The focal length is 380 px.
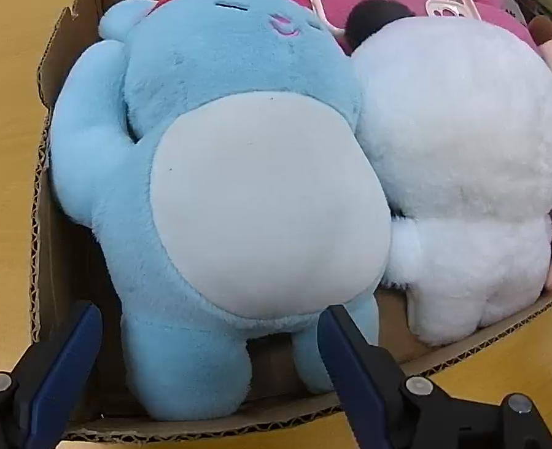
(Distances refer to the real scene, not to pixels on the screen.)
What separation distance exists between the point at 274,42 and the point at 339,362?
109 mm

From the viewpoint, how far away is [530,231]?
161mm

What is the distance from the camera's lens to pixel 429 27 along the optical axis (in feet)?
0.530

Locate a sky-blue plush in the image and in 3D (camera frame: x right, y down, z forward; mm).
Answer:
(207, 174), at (-20, -15, 112)

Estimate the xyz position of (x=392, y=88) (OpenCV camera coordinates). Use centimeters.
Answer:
(5.4, -5.9, 15.6)

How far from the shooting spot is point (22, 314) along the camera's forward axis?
0.146 meters

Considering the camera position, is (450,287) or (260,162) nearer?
(260,162)

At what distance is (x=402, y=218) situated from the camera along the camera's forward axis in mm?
177

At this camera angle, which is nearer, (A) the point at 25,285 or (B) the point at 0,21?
(A) the point at 25,285

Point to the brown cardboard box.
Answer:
(60,77)

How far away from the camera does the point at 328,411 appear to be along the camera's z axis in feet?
0.361

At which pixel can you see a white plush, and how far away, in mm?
[466, 174], 153 mm

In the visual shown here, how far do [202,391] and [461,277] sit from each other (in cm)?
12.5

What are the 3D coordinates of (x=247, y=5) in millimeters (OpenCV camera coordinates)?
(-8, -84, 129)

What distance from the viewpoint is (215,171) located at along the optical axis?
0.113 metres

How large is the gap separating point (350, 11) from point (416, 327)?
0.642 feet

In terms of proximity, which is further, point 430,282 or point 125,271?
point 430,282

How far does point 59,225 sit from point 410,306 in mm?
169

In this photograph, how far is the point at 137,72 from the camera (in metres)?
0.126

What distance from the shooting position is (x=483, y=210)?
0.160 meters
